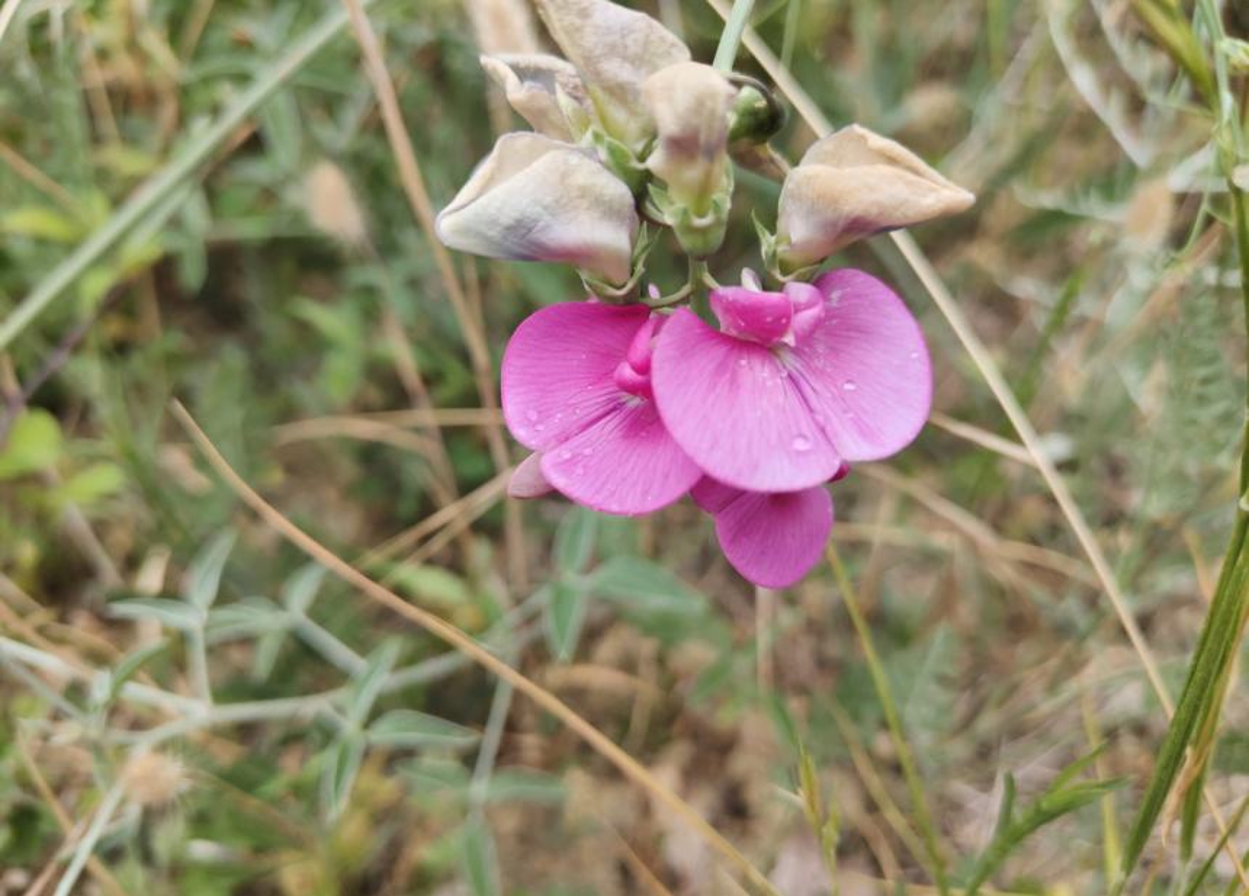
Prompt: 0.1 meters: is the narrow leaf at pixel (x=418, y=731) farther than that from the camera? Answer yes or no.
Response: Yes

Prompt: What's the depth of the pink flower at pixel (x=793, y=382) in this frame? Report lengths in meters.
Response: 0.174

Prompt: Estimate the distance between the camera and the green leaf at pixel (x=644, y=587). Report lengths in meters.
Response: 0.250

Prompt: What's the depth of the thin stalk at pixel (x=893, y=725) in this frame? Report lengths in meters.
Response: 0.223

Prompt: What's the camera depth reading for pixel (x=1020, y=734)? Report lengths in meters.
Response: 0.286

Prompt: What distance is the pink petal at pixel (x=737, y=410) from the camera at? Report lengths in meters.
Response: 0.169

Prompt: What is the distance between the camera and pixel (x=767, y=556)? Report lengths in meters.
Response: 0.177

